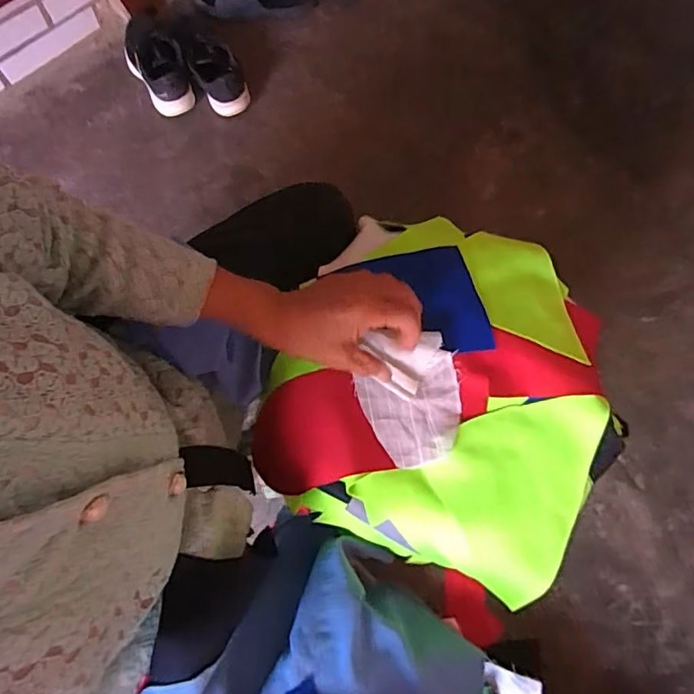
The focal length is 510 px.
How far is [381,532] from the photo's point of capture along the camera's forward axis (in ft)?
1.57

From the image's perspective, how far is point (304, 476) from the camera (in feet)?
1.59

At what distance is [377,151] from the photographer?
1.00 metres

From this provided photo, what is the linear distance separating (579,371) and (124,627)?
42.0 cm

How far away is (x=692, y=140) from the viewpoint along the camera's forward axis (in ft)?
3.70

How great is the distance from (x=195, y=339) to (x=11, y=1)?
82.3cm

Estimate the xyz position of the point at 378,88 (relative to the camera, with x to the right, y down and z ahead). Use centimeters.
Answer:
(6.1, -55.8, 103.6)

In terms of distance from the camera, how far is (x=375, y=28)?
1.07m

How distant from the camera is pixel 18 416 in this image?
0.743 feet

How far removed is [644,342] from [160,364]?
2.938ft

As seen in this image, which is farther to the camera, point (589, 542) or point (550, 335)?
point (589, 542)

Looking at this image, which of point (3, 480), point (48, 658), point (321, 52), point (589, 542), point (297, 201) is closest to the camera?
point (3, 480)

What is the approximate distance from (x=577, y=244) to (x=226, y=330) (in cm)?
81.3

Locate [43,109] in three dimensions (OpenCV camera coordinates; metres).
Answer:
(-0.636, -0.495, 0.928)

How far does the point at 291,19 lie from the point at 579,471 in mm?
1053

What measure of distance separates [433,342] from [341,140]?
666 mm

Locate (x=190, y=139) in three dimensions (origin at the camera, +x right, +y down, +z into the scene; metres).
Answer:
(-0.325, -0.429, 0.959)

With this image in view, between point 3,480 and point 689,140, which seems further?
point 689,140

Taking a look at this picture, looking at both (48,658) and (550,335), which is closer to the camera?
(48,658)

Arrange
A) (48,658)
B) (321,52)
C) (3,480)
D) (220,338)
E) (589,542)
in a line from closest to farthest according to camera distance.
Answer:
(3,480), (48,658), (220,338), (589,542), (321,52)

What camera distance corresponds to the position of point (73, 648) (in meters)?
0.26

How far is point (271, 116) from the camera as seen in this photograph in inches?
39.05

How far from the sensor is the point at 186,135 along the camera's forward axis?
958mm
